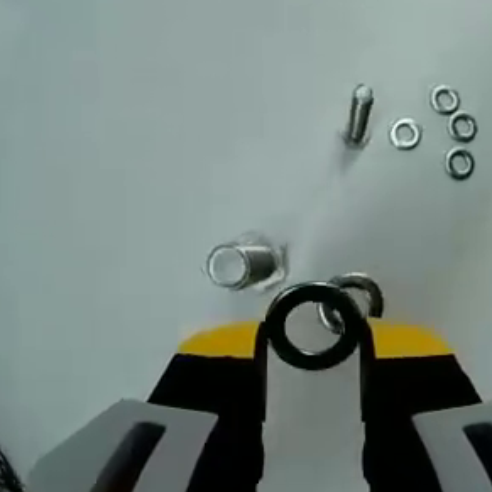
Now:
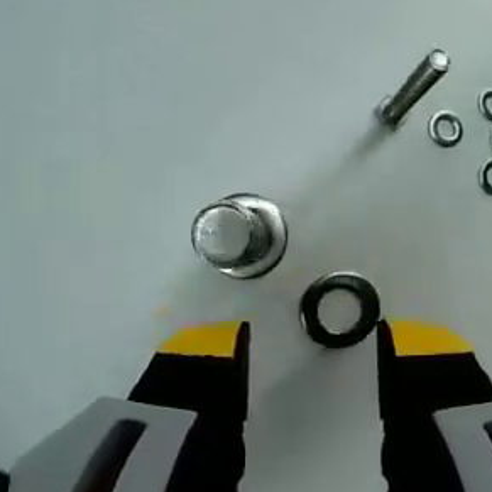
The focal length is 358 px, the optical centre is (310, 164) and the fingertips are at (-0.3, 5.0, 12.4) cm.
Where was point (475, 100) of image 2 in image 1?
[427, 101]
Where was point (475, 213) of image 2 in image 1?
[449, 201]
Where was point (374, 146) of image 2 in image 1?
[346, 164]
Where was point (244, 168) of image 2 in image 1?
[241, 207]
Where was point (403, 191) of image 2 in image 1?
[379, 197]
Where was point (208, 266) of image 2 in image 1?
[230, 292]
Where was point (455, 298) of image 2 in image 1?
[448, 278]
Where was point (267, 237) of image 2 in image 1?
[270, 262]
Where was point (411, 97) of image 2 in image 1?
[359, 123]
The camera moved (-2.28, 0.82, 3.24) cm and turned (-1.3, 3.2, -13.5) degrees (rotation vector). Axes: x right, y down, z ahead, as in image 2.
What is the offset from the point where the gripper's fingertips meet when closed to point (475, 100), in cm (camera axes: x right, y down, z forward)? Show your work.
Match in image 1: (427, 101)
Lens distortion: too large to triangulate
Depth by eye ~ 18.3 cm
Right of the camera ~ 9.2 cm
Down from the camera ~ -3.6 cm
From the fingertips = (right, down, depth) - fingertips = (9.2, -3.6, 18.3) - (-0.3, 5.0, 12.4) = (9.5, -8.6, 5.9) cm
Would closing now pinch that exact spot? no
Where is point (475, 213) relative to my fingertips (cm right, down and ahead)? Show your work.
Match in image 1: (449, 201)
Lens distortion: too large to triangulate
Depth by eye ~ 17.0 cm
Right of the camera ~ 8.5 cm
Down from the camera ~ 2.6 cm
From the fingertips = (right, down, depth) - fingertips = (8.5, 2.6, 17.0) - (-0.3, 5.0, 12.4) = (8.8, -2.4, 4.6) cm
Would closing now pinch that exact spot? no
